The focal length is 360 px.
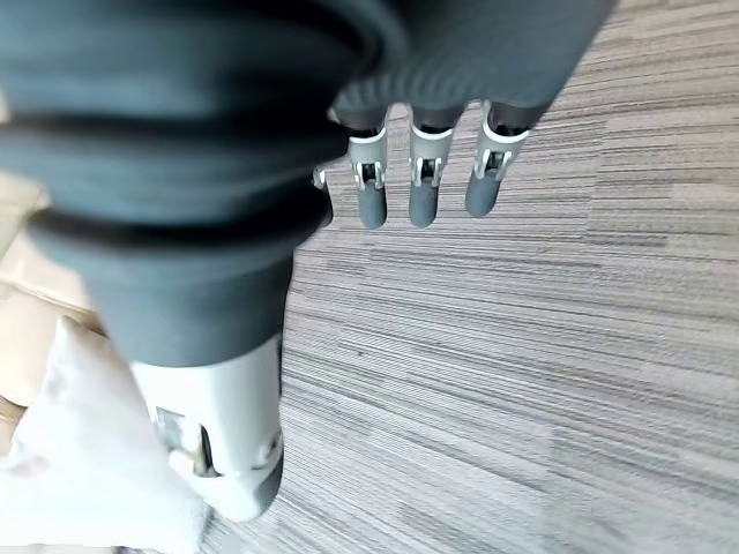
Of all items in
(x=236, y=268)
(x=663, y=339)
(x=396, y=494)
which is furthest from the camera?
(x=396, y=494)

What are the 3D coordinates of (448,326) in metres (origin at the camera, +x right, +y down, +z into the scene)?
(0.191, 0.065, 0.721)

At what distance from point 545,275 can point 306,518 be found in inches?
25.60

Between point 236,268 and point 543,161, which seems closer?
point 236,268

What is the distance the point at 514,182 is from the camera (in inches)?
30.15

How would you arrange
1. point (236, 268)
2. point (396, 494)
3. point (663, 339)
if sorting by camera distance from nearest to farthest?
1. point (236, 268)
2. point (663, 339)
3. point (396, 494)

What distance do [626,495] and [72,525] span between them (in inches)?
35.60

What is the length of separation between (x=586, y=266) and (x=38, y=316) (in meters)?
1.072

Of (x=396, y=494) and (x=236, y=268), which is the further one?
(x=396, y=494)

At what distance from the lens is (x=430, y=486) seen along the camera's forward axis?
628 millimetres

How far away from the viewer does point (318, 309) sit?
907 millimetres

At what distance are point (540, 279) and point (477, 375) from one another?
209 millimetres

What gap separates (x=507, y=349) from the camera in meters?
0.649

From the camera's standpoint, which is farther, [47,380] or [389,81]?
[47,380]

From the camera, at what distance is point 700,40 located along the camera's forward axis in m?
0.672

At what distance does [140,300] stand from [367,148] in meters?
0.110

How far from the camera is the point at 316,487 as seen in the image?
0.731 metres

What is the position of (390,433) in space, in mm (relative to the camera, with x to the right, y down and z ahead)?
(75, 269, 699)

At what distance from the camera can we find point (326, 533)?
68.8 cm

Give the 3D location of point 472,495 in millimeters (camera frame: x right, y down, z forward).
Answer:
(195, 327, 590)

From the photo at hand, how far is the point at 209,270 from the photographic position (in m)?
0.050

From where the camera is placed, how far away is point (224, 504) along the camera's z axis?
0.094 meters

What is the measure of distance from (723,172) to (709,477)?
46.9cm
